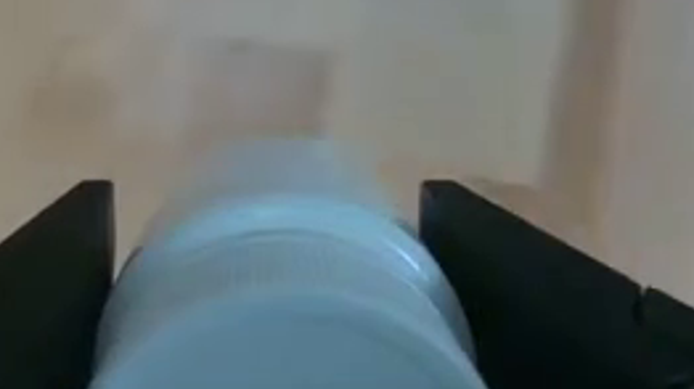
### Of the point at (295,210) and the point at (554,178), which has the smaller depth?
the point at (295,210)

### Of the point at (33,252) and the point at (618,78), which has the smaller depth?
the point at (33,252)

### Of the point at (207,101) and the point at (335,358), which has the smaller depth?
the point at (335,358)

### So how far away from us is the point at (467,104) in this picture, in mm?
178 mm

